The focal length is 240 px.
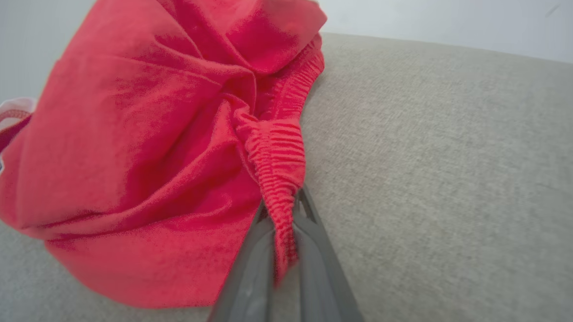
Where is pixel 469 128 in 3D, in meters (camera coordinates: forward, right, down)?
(0.127, 0.100, -0.018)

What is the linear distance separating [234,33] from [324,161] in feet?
0.33

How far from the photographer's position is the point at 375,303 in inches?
3.15

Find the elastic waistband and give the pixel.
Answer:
(275,157)

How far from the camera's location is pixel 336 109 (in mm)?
163

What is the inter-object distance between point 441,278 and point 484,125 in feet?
0.31

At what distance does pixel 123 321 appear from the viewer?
10.0cm

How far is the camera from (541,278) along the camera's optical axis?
0.07m

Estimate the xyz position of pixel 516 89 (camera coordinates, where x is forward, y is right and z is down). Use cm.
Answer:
(14.4, 14.6, -4.6)

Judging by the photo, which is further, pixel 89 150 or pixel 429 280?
pixel 89 150

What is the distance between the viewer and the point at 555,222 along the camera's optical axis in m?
0.08

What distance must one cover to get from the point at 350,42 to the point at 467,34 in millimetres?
230

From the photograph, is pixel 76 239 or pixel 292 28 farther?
pixel 292 28

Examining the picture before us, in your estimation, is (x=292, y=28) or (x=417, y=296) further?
(x=292, y=28)

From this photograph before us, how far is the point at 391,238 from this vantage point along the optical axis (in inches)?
3.71

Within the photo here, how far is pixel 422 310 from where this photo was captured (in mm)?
75

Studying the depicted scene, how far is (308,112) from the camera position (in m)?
0.17

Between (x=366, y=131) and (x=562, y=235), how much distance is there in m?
0.10
